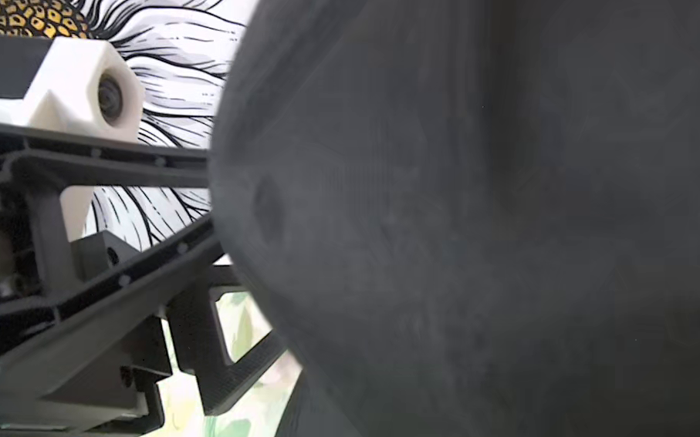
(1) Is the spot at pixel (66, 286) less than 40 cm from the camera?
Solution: yes
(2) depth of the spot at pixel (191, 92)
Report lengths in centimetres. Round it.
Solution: 46 cm, roughly.
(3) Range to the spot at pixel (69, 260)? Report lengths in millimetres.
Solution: That's 168 mm.
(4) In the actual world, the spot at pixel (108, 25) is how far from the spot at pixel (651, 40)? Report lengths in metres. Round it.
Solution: Straight line: 0.43 m.
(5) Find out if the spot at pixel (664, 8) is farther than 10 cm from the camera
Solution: no
